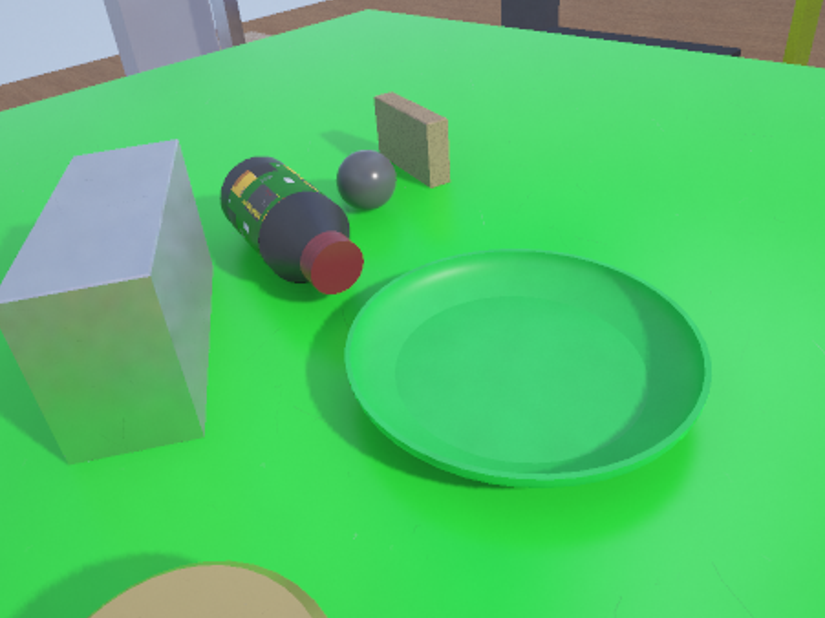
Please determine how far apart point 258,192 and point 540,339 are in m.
0.171 metres

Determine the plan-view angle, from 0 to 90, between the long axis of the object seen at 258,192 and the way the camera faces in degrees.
30°

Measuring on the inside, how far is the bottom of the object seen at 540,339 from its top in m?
0.016 metres

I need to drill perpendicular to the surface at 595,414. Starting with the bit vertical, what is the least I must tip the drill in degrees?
0°

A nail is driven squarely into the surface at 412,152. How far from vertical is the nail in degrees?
90°

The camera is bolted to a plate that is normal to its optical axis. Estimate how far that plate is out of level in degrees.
54°

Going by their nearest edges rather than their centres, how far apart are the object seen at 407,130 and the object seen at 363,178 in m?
0.027 metres

